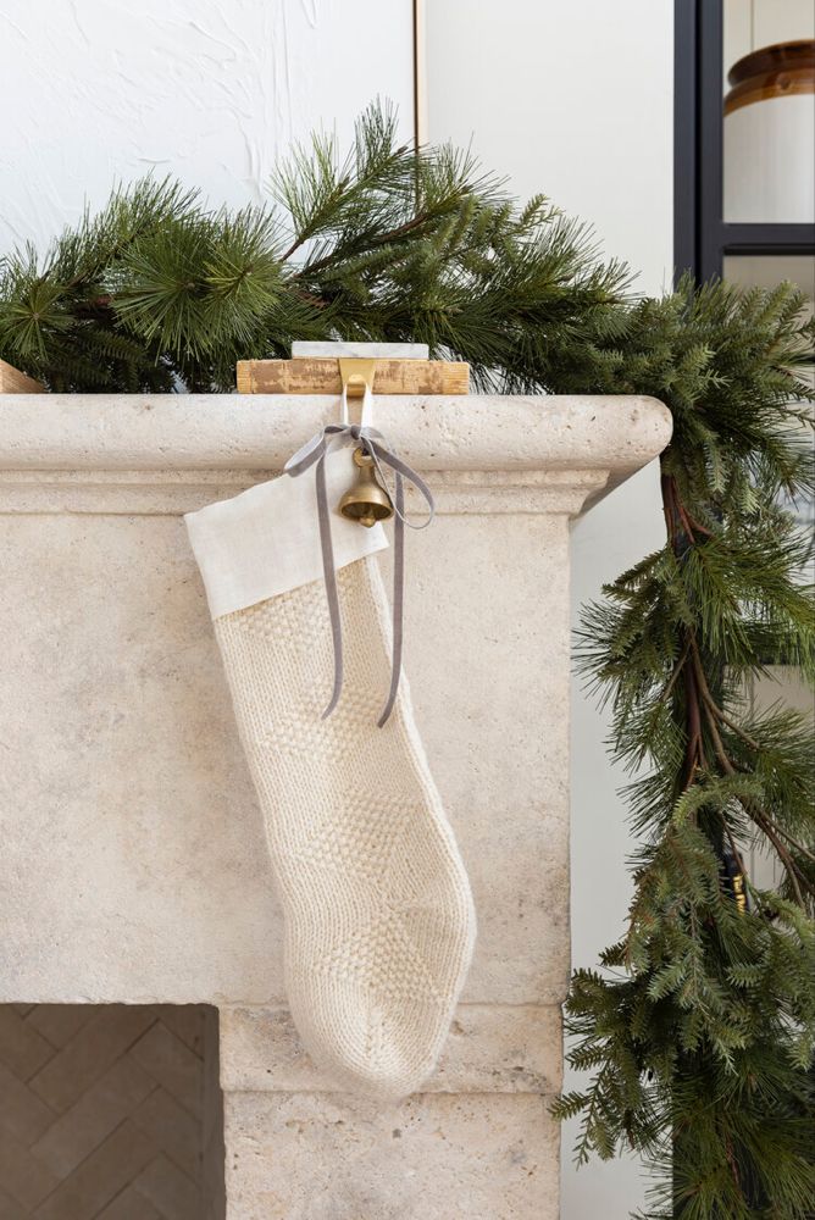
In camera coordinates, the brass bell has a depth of 119 centimeters.
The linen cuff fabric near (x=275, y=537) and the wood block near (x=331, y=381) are 14 centimeters apart.
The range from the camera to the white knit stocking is 122 centimeters.
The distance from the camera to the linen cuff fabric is 121 centimeters.
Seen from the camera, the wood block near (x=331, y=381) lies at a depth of 124 centimeters.
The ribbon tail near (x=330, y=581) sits 119 centimeters from the camera.
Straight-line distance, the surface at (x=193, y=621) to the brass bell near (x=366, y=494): 22 centimeters.
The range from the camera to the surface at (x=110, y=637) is 130 centimeters.
